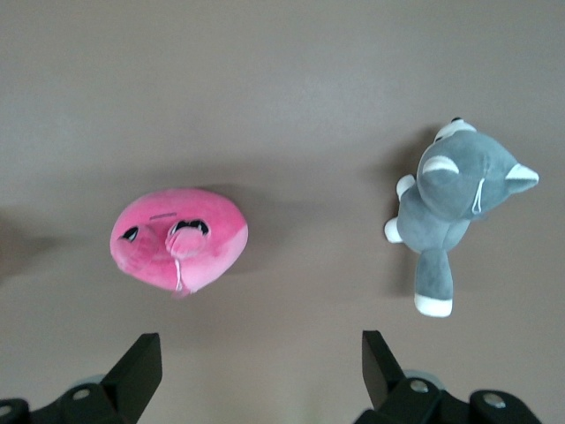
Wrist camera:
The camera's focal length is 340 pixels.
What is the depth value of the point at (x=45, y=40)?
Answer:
499 mm.
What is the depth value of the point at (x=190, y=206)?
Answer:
439 mm.
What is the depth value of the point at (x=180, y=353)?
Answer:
623 mm.
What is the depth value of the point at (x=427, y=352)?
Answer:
630 mm.
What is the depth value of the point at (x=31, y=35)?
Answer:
497 mm.
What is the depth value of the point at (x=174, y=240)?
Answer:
379 mm.
